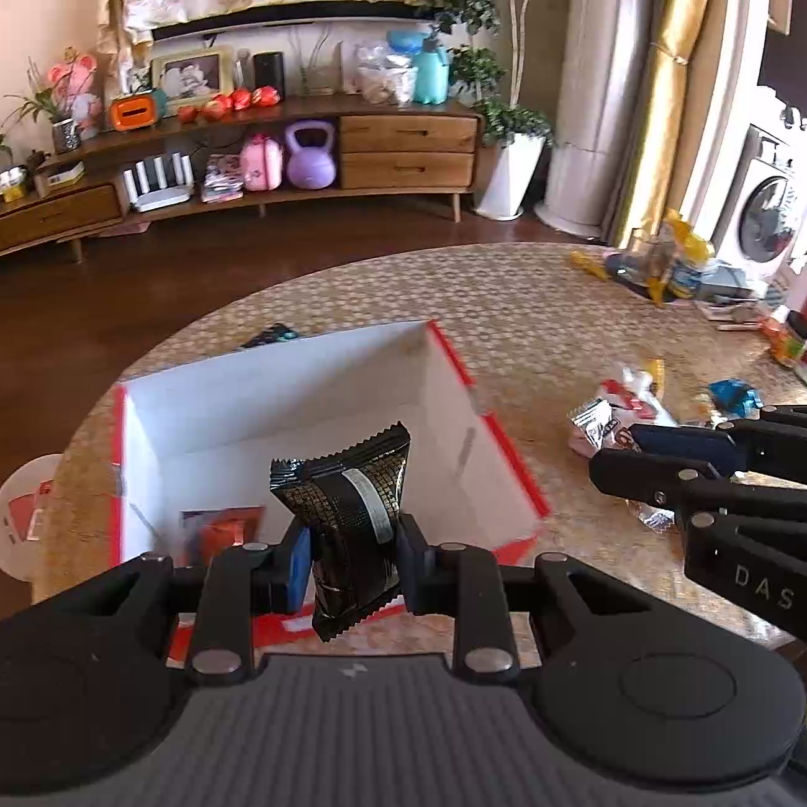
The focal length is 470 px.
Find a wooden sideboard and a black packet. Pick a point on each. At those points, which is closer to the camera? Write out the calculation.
Wooden sideboard: pixel (387, 149), depth ≈ 147.3 cm
Black packet: pixel (346, 494), depth ≈ 14.5 cm
Depths: 14.5 < 147.3
Closer: black packet
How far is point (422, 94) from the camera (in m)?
1.398
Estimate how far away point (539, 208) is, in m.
1.808
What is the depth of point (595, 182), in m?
1.525
